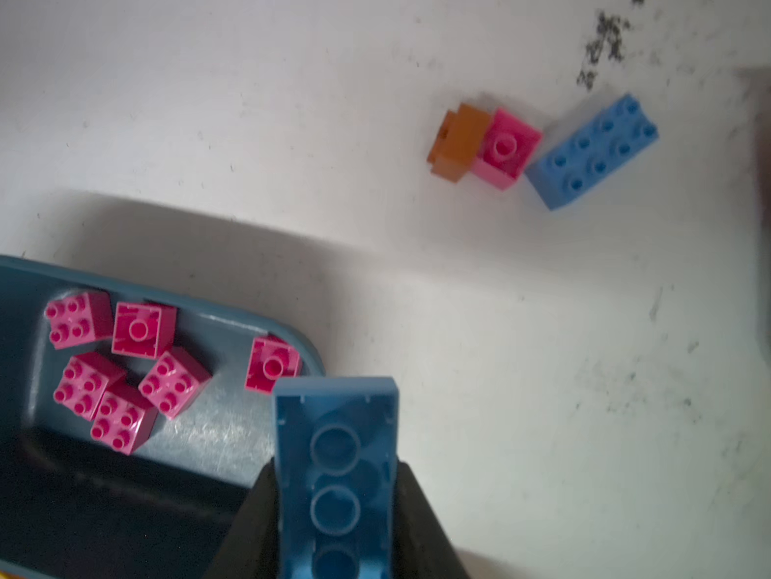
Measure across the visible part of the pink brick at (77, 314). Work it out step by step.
True size ≈ 3.1 cm
Opposite edges: (74, 296), (84, 343)
Size in the image = √((84 - 74)² + (343 - 296)²) = 48 px
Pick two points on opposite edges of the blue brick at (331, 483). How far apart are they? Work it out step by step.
True size ≈ 3.0 cm
Opposite edges: (278, 483), (394, 483)
Size in the image = 394 - 278 = 116 px
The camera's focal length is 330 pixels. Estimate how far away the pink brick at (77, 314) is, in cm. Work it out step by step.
Distance = focal length × true size / size in the image = 330 × 3.1 / 48 = 21.3 cm
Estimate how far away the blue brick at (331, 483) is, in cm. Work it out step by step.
Distance = focal length × true size / size in the image = 330 × 3.0 / 116 = 8.5 cm
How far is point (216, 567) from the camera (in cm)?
6.0
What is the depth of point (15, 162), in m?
0.255
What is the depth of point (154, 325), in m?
0.224
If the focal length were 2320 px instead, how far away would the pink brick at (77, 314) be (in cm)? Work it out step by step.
Distance = focal length × true size / size in the image = 2320 × 3.1 / 48 = 149.8 cm
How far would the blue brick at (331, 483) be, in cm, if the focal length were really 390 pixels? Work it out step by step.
Distance = focal length × true size / size in the image = 390 × 3.0 / 116 = 10.1 cm
